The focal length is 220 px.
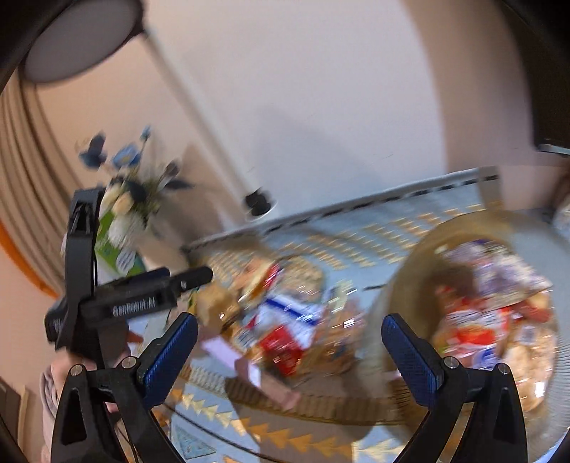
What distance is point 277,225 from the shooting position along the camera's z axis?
29.2 cm

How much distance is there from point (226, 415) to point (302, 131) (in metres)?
0.40

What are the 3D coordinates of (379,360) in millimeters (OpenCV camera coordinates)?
(102, 118, 200)

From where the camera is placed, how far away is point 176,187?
1.242 ft

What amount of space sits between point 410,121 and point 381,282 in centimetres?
21.8

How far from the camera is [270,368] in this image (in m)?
0.23

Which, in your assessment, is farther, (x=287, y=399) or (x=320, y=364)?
(x=287, y=399)

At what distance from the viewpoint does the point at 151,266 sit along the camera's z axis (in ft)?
1.36

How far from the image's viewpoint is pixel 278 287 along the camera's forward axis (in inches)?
10.29

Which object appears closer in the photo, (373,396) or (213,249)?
(373,396)

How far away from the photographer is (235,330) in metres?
0.28

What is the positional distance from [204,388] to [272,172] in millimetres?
349

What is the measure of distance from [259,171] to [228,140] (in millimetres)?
73

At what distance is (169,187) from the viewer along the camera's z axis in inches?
14.74

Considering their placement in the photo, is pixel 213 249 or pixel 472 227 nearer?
pixel 472 227

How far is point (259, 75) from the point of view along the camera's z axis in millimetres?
222

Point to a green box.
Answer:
(114, 253)

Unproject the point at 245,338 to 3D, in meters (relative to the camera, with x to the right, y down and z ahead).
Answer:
(-0.049, 0.111, 0.259)
